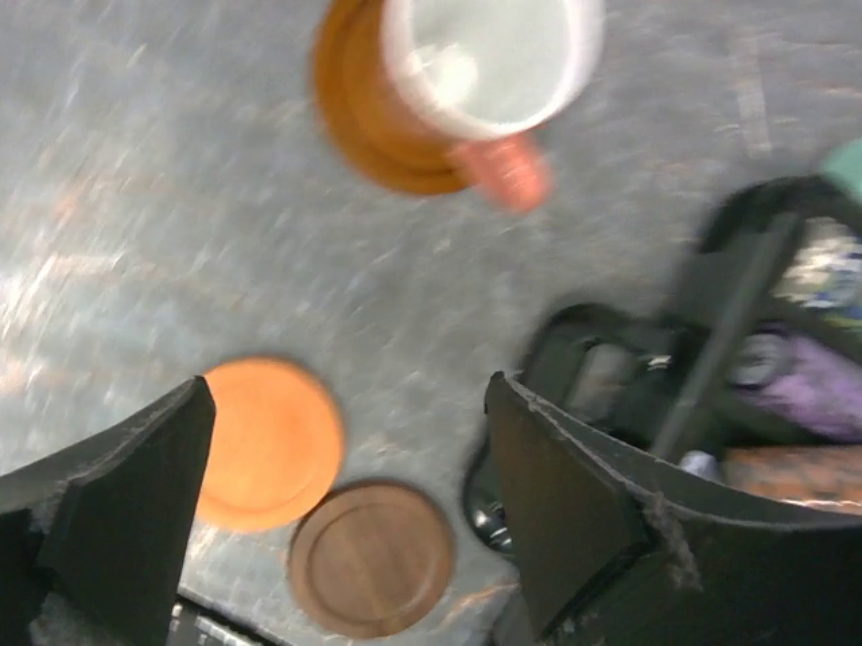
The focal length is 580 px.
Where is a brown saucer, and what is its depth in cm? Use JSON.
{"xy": [372, 545], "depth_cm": 31.1}
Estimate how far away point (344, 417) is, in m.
0.305
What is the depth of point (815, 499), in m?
0.257
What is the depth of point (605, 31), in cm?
29.8
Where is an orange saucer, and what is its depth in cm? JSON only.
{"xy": [276, 434], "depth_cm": 29.5}
